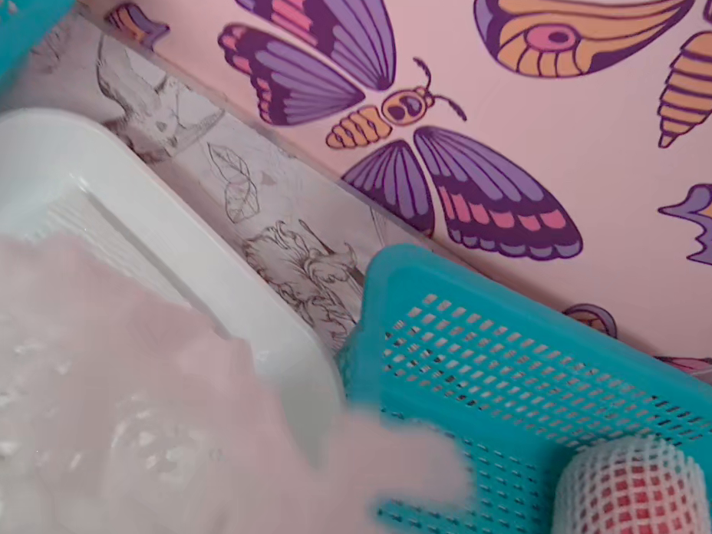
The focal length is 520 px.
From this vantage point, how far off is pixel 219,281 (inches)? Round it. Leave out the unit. 12
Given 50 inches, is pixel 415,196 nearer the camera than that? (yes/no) Yes.
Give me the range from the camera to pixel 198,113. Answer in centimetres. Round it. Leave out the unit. 39
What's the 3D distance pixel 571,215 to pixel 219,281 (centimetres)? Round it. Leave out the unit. 31
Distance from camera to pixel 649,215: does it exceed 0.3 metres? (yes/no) Yes.
